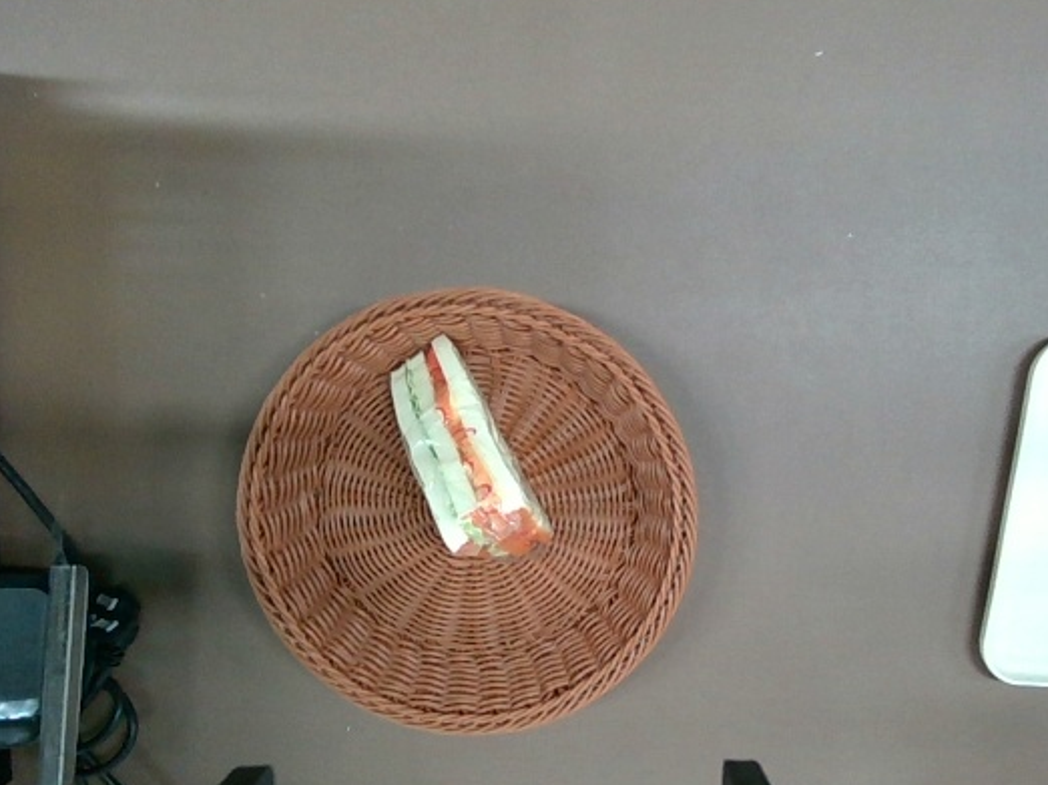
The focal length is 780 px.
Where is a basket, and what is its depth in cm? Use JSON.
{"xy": [340, 633], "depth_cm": 52.5}
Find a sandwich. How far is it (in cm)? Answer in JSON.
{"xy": [466, 454], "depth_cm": 44.2}
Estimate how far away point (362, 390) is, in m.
0.517
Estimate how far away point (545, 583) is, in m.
0.548
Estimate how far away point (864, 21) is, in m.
0.517
